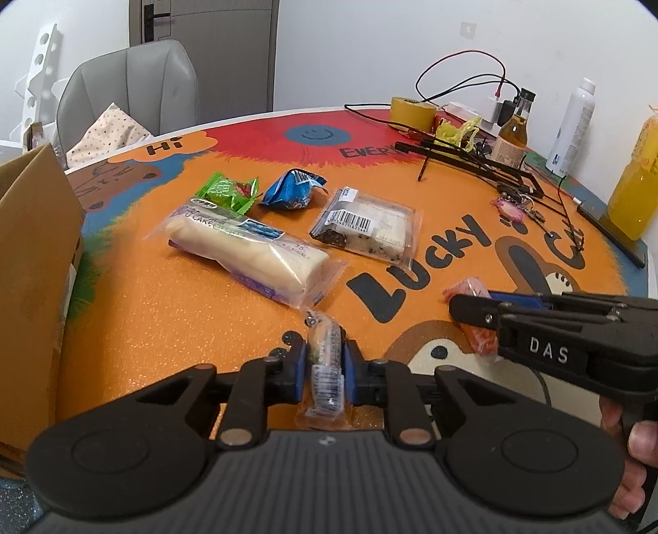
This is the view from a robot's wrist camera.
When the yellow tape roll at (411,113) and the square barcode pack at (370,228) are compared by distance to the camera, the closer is the square barcode pack.
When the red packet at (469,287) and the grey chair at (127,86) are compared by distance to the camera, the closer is the red packet.
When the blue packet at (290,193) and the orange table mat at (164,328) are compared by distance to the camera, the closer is the orange table mat.
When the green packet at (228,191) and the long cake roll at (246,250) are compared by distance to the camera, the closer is the long cake roll.
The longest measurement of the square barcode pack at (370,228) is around 75 mm.
